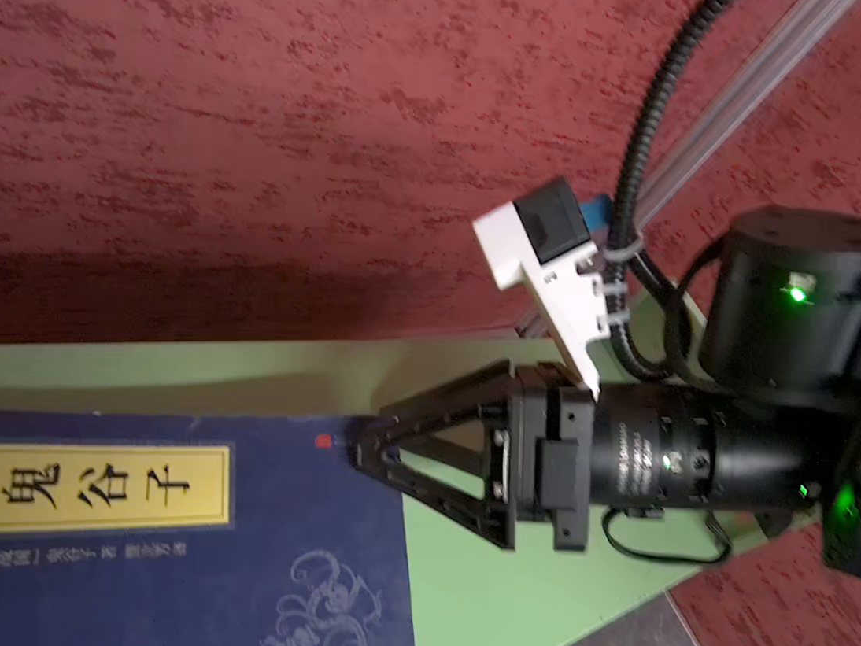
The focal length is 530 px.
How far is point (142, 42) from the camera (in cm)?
32.9
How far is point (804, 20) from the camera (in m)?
0.598
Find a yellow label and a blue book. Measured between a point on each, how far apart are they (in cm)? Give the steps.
Yellow label: at (16, 489), depth ≈ 18.6 cm
Blue book: at (79, 551), depth ≈ 18.7 cm
Difference across the image ≈ 3.0 cm
Depth difference = 18.7 - 18.6 = 0.1 cm
Distance = sqrt(difference across the image^2 + depth difference^2) = sqrt(3.0^2 + 0.1^2) = 3.0 cm
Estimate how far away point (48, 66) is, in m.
0.318
